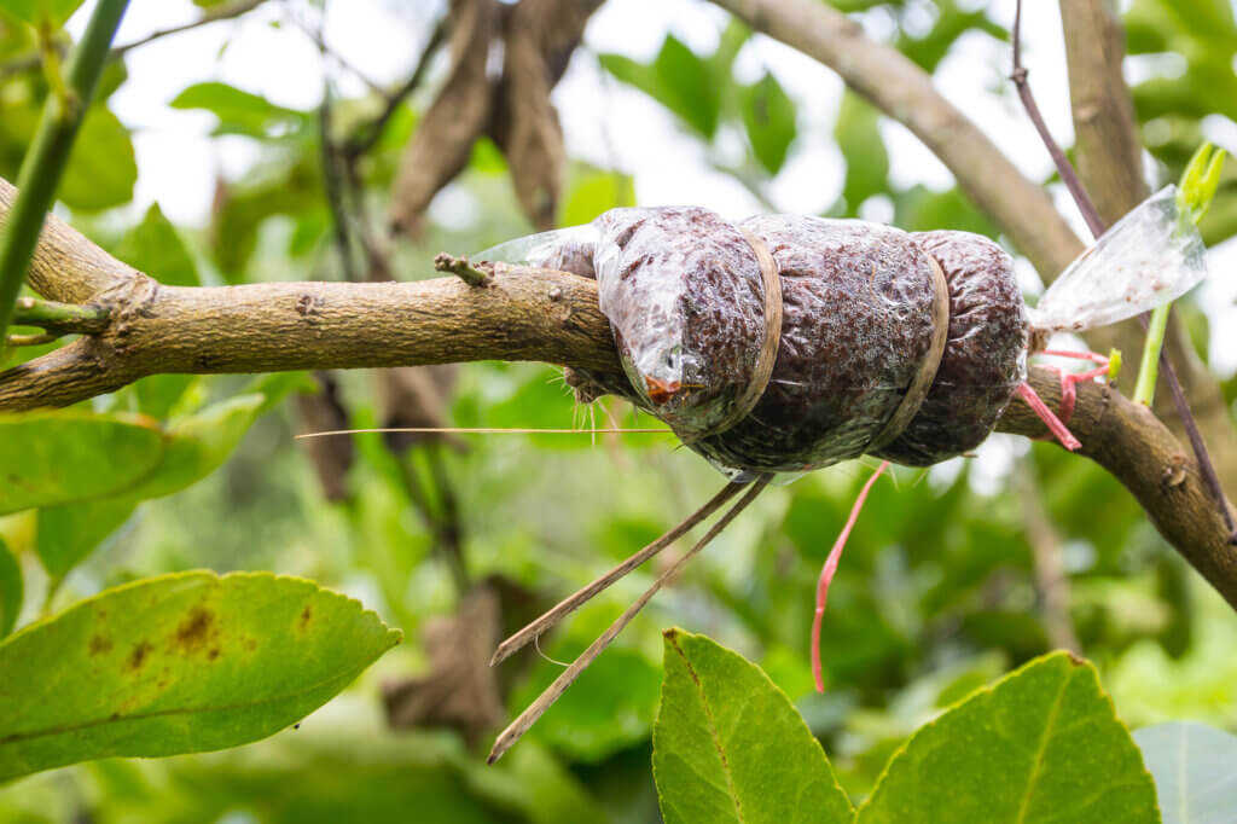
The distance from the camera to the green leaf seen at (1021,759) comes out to 27.9cm.
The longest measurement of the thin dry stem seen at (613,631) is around 9.7cm.
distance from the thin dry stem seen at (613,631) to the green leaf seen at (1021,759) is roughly 10.0cm
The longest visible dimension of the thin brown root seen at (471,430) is 9.1cm.
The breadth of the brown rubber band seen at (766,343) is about 0.4cm.
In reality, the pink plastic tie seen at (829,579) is 0.3cm wide.
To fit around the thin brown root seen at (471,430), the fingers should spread 0.1cm.
